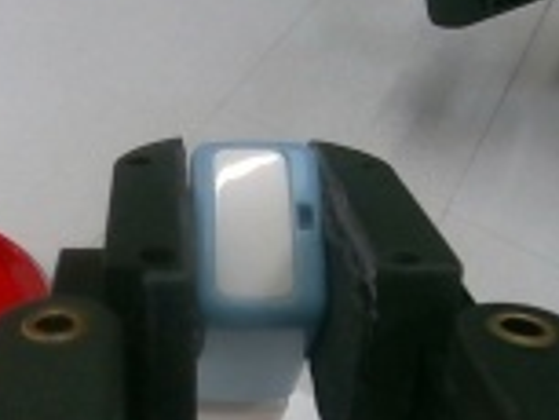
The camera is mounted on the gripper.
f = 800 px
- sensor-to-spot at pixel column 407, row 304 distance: 8 centimeters.
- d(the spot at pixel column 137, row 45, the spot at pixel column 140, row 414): 26 centimeters.
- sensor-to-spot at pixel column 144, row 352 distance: 8 centimeters.
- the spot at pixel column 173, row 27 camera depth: 34 centimeters.
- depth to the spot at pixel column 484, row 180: 31 centimeters.
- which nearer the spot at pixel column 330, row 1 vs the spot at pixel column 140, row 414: The spot at pixel column 140, row 414.
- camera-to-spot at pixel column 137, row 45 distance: 32 centimeters.
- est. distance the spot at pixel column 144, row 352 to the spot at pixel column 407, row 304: 3 centimeters.
